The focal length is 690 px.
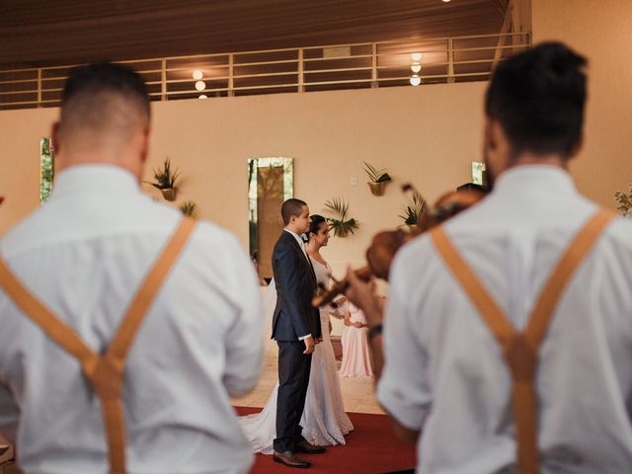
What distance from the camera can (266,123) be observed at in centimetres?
1044

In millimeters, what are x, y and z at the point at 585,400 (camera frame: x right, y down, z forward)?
(503, 306, 1286)

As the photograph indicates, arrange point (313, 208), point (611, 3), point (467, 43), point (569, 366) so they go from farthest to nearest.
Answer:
point (467, 43) → point (313, 208) → point (611, 3) → point (569, 366)

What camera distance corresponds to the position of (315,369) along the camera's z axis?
532 cm

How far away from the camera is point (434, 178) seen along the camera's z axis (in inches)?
383

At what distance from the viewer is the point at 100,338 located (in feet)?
4.59

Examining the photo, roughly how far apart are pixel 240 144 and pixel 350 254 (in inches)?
94.4

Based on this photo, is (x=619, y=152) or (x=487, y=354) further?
(x=619, y=152)

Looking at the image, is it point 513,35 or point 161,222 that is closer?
point 161,222

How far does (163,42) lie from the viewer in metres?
12.5

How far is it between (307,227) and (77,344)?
3.74 meters

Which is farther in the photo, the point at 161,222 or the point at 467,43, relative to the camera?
the point at 467,43

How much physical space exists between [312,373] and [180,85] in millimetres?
11209

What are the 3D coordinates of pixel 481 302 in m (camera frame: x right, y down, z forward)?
(0.31, 0.12, 1.31)

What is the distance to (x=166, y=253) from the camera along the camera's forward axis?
1.40 m

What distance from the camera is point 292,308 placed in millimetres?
4727

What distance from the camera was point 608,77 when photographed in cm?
864

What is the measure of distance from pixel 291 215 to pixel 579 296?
376cm

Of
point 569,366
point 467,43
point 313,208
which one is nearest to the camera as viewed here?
point 569,366

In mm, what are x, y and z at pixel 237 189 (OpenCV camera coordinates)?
(-1195, -729, 10469)

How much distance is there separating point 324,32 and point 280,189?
327 cm

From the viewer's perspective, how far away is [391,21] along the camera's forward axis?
11211mm

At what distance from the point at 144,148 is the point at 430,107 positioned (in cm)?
864
